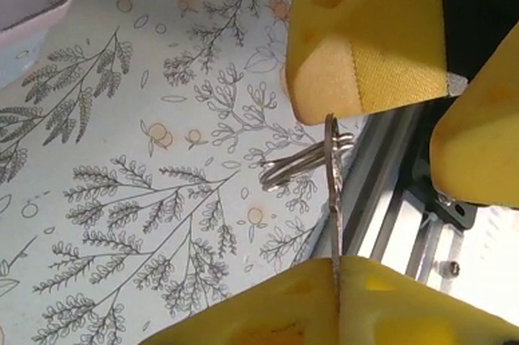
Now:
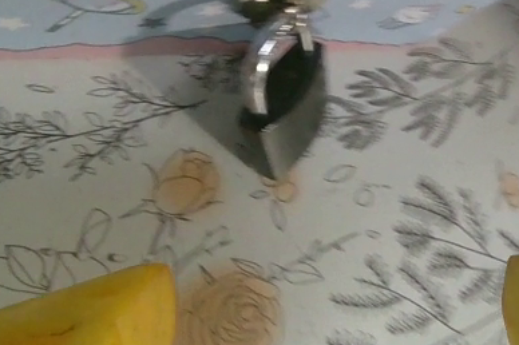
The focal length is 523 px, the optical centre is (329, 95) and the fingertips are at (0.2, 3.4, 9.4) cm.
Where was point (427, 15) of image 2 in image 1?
out of view
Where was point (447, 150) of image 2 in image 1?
[90, 138]
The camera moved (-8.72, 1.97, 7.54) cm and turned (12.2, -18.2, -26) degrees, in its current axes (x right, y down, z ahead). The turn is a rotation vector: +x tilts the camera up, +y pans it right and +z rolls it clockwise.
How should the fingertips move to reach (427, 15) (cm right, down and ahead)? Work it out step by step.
Match in image 1: out of view, so can't triangulate
Depth ≈ 16.1 cm
Right of the camera = (x − centre x) × depth / focal length = (427 − 329) × 16.1 / 523 = 3.0 cm
Down from the camera = (y − centre y) × depth / focal length = (15 − 95) × 16.1 / 523 = -2.5 cm
Offset = (right, down, depth) − fingertips = (3.0, -2.5, 16.1) − (0.2, 3.4, 9.4) = (2.8, -5.9, 6.7) cm
Is that point where the fingertips would close? no
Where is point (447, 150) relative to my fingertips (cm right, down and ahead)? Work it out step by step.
Match in image 1: (90, 138)
Lens distortion: small
Corrected for the turn = (90, 138) rotated by (-12.2, 18.2, 26) degrees = (244, 174)
Shift in x = 244 − 447 = -203 px
Pixels from centre = 244 − 329 = -85 px
Depth = (focal length × move right − pixels from centre × move ahead) / shift = (523 × (-8.72) − (-85) × 7.54) / (-203) = (-4560.56 − (-640.9)) / (-203) = -3919.66 / (-203) = 19.3 cm
Right of the camera = (x − centre x) × depth / focal length = (447 − 329) × 19.3 / 523 = 4.4 cm
Down from the camera = (y − centre y) × depth / focal length = (150 − 95) × 19.3 / 523 = 2.0 cm
Offset = (right, down, depth) − fingertips = (4.4, 2.0, 19.3) − (0.2, 3.4, 9.4) = (4.2, -1.4, 9.9) cm
Is that point where the fingertips would close? no
